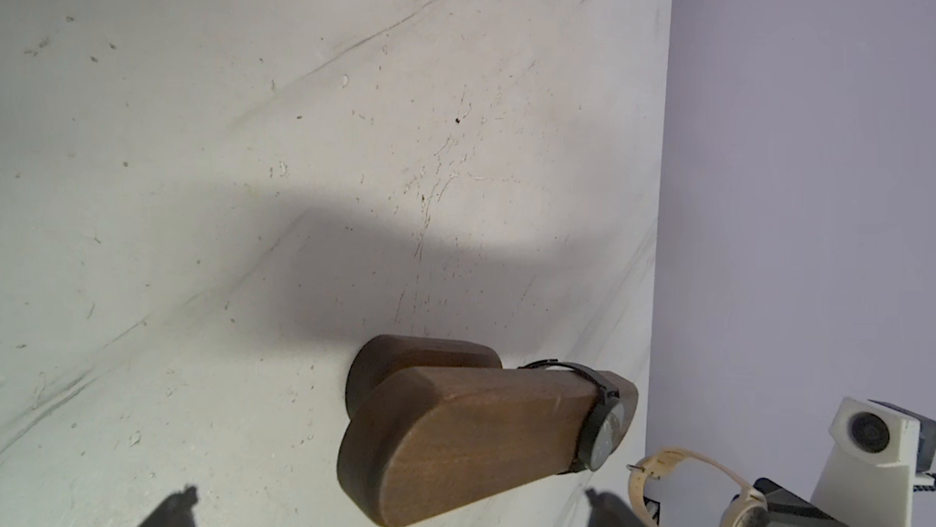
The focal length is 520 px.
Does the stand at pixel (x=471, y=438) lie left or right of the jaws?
right

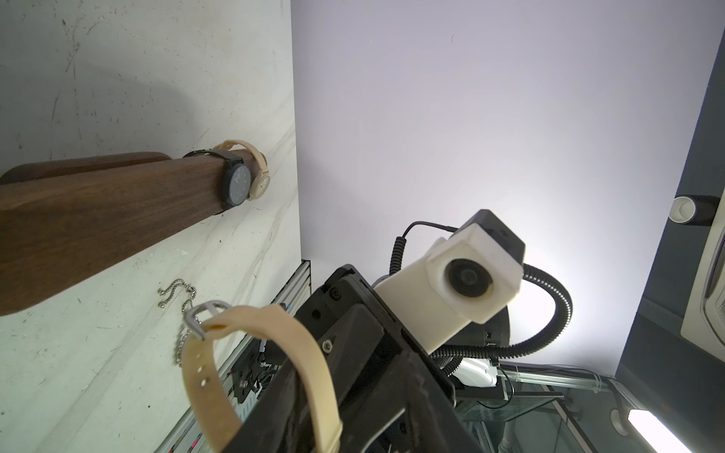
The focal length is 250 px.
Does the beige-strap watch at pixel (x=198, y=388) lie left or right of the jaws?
left

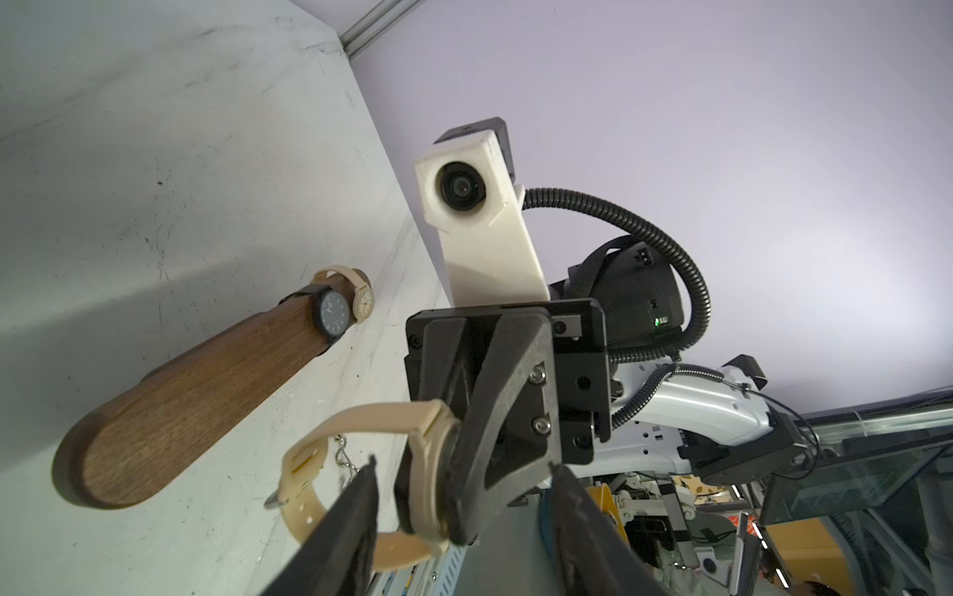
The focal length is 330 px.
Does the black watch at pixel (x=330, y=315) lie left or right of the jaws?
left

